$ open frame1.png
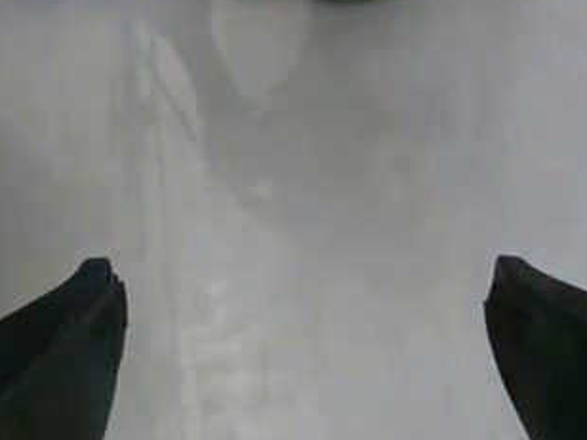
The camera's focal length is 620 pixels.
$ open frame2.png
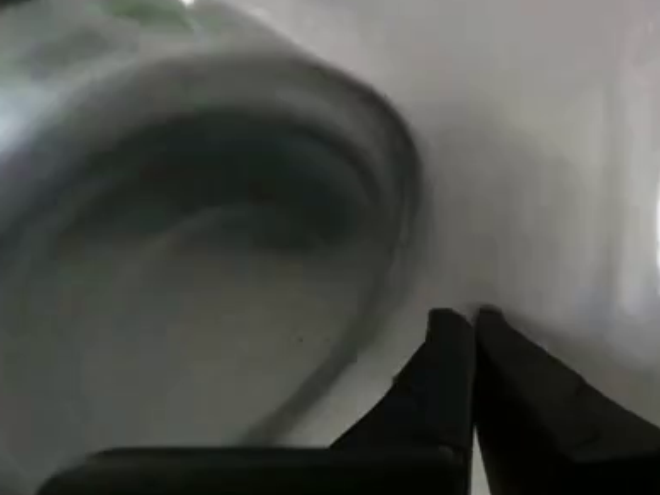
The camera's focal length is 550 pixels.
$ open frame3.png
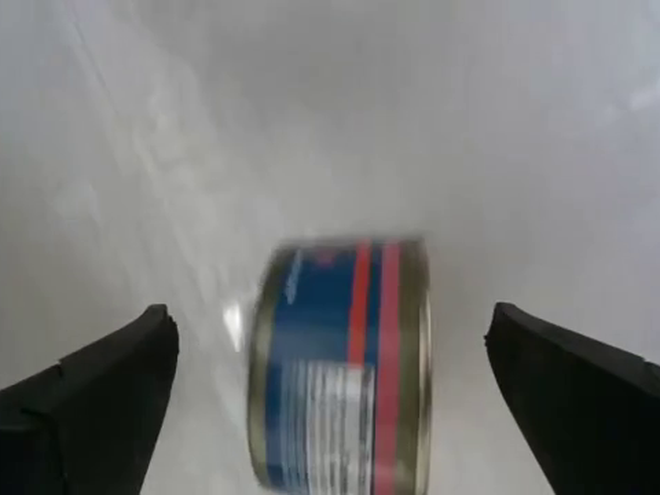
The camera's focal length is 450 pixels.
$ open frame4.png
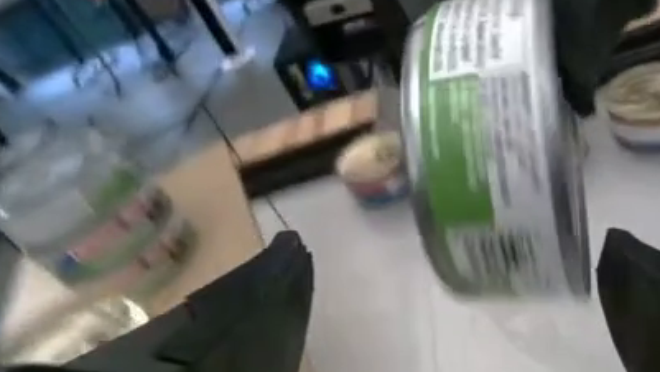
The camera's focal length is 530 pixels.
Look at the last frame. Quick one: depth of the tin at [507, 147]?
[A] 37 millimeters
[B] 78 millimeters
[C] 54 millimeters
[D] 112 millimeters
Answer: D
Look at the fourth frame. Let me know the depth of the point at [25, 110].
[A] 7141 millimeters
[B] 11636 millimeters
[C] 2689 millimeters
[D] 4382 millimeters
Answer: D
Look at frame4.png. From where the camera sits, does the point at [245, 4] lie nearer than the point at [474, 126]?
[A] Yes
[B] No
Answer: B
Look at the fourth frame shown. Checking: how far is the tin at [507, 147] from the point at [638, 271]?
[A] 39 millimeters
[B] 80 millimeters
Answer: A
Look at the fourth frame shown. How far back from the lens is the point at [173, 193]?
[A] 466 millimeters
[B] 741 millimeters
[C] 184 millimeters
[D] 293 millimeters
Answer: A
